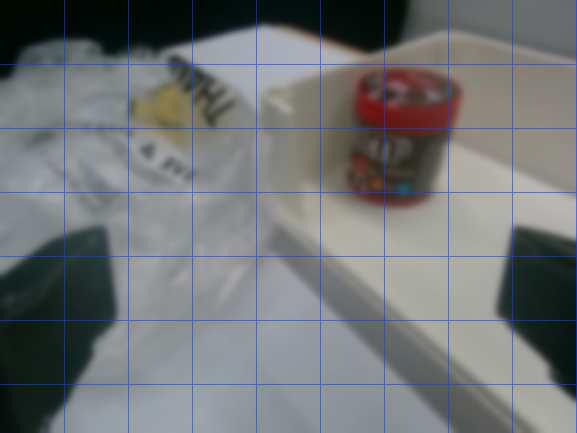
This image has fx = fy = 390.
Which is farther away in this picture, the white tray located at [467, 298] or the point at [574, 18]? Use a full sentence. Of the white tray located at [467, 298] and the point at [574, 18], the more remote from the camera is the point at [574, 18].
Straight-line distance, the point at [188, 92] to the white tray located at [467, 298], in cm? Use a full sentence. Taking depth into account, the point at [188, 92] and the white tray located at [467, 298] are 25.4 cm apart.
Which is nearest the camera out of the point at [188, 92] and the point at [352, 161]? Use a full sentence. Out of the point at [188, 92] and the point at [352, 161], closest to the camera is the point at [352, 161].
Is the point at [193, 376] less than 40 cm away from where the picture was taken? yes
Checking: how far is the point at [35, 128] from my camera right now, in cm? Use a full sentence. The range from the camera to the point at [35, 128] is 32.8 cm.
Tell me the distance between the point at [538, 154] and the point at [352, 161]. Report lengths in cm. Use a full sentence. In the real scene, the point at [538, 154] and the point at [352, 161] are separated by 14.3 cm, point to point.
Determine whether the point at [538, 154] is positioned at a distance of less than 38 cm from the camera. yes
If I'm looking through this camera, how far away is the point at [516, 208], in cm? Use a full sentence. Seen from the camera, the point at [516, 208] lies at a depth of 27.7 cm.
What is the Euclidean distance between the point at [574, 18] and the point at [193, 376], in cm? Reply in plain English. Straight-line distance, the point at [574, 18] to the point at [193, 376]: 148.5 cm.
